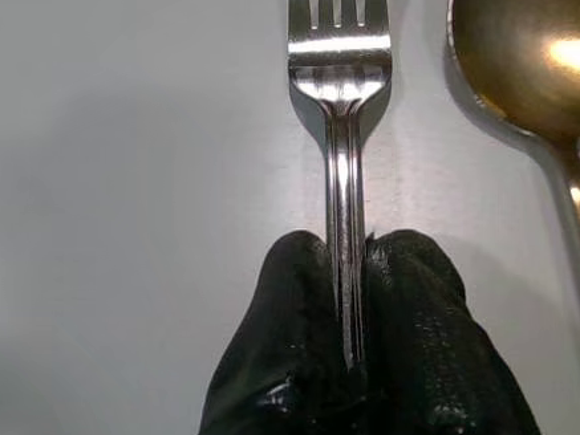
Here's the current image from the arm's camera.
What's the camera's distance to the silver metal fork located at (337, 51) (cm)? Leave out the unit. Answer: 11.2
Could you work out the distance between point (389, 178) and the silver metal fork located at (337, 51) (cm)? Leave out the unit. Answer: 2.9
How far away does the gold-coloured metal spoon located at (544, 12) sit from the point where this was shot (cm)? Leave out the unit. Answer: 10.6
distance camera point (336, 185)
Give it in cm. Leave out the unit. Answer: 11.1
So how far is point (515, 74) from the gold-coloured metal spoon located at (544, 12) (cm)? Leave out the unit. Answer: 1.5
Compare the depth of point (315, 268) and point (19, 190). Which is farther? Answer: point (19, 190)
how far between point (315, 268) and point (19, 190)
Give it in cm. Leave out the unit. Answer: 7.1
